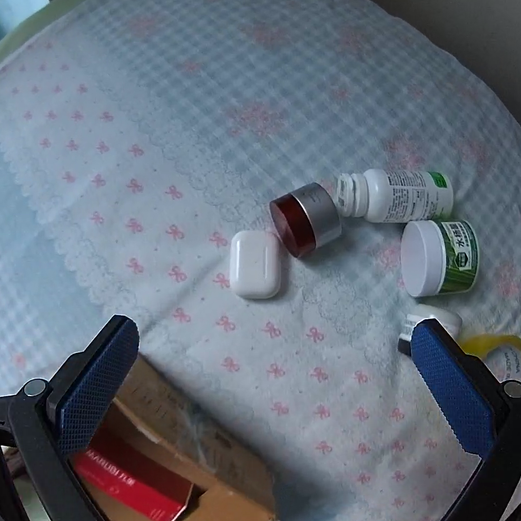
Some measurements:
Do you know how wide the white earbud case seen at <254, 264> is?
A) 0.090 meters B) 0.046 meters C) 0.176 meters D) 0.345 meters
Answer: B) 0.046 meters
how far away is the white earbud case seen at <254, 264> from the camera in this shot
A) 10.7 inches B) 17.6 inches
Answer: A) 10.7 inches
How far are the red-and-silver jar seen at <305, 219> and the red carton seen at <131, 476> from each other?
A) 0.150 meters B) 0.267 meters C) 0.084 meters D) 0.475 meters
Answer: B) 0.267 meters
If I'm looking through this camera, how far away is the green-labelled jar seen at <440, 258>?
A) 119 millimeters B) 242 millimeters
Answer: B) 242 millimeters
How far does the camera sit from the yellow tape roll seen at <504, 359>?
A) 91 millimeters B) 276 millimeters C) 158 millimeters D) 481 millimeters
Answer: B) 276 millimeters
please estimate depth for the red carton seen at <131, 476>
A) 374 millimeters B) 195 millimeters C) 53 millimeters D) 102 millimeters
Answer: B) 195 millimeters
